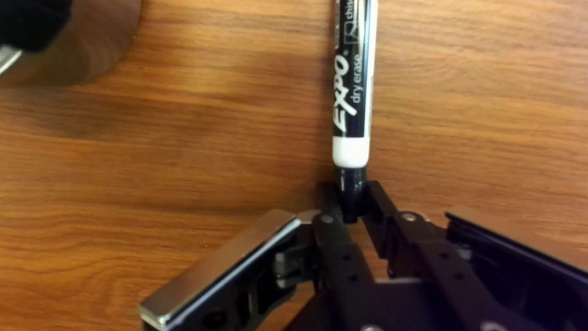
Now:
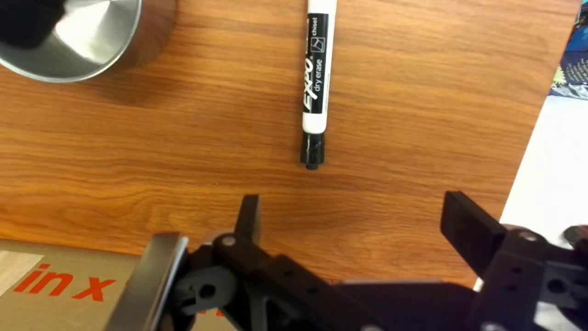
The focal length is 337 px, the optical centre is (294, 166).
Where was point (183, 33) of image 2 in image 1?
[154, 32]
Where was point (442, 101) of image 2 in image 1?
[531, 119]
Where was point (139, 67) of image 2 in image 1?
[92, 83]
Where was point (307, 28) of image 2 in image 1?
[334, 19]
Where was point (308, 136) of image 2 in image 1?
[342, 172]
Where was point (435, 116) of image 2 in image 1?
[520, 140]
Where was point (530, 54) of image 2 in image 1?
out of view
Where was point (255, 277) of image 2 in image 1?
on the gripper
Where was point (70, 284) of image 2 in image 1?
out of view
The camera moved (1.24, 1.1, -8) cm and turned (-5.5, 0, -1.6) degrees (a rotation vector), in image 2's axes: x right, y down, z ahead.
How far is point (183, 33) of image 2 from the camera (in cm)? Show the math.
Match in image 1: (154, 32)
Lens distortion: small
Without the rotation = (154, 32) rotated by (5.5, 0, 1.6) degrees = (152, -11)
Parallax in y = -11 - 33 = -44 px
Pixels from centre = -11 - 166 = -177 px
Depth = (focal length · move down - pixels from centre · move ahead) / parallax = (337 · 1.1 - (-177) · (-8)) / (-44) = (370.7 - 1416) / (-44) = -1045.3 / (-44) = 23.8 cm
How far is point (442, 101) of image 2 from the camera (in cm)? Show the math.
Match in image 1: (531, 119)
Lens distortion: small
Without the rotation = (531, 119) rotated by (5.5, 0, 1.6) degrees = (537, 92)
Parallax in x = 537 - 442 = 95 px
Pixels from centre = 537 - 294 = 243 px
Depth = (focal length · move right - pixels from centre · move ahead) / parallax = (337 · 1.24 - 243 · (-8)) / 95 = (417.88 - (-1944)) / 95 = 2361.88 / 95 = 24.9 cm
